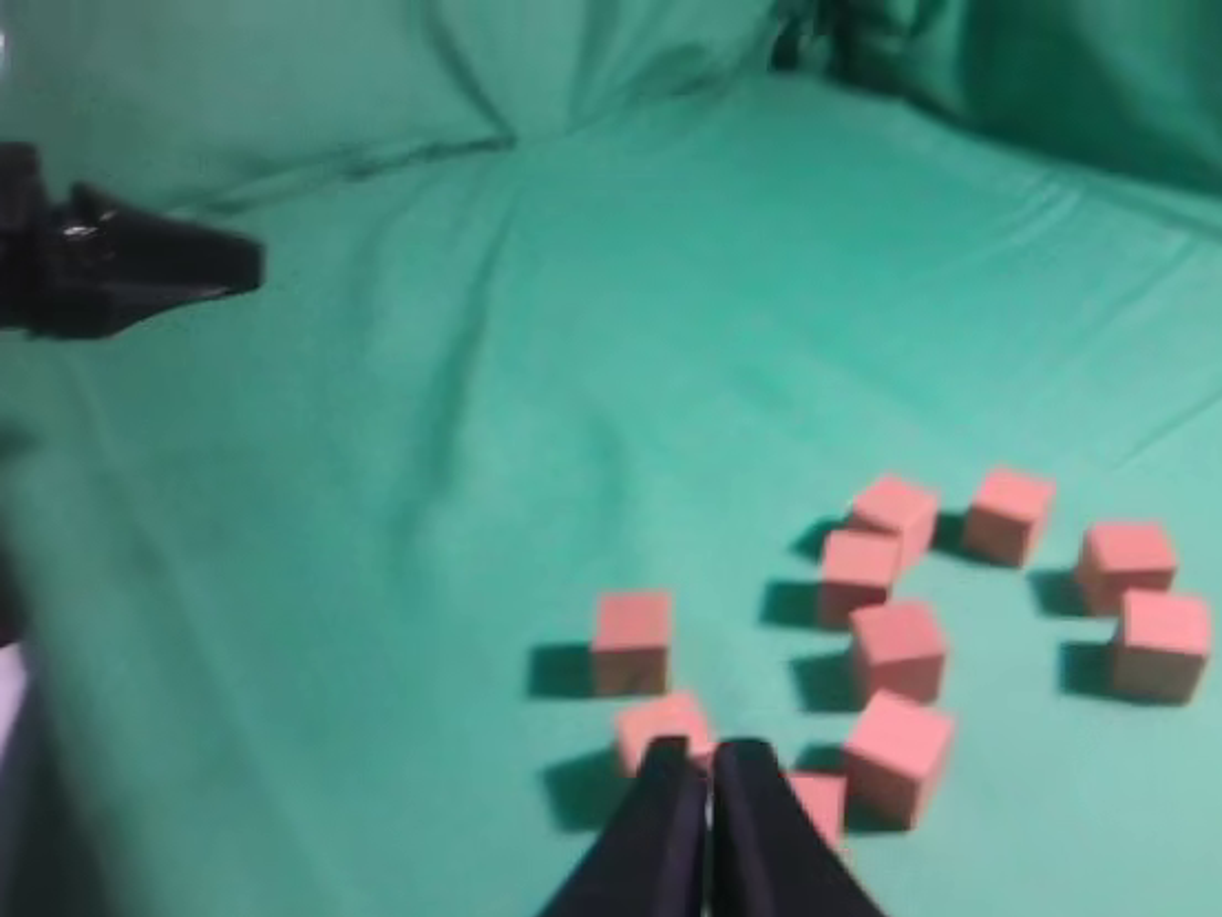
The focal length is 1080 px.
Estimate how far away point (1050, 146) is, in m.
0.92
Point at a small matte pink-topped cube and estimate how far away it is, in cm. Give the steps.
Pixel: (900, 641)
Endpoints: (851, 651), (946, 651)
Size in the image = 946 - 851 = 95 px
Actual size ≈ 3.7 cm
Depth = focal length · actual size / size in the image = 1080 · 3.7 / 95 = 42.1 cm
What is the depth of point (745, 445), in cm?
59.0
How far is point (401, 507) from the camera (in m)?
0.56
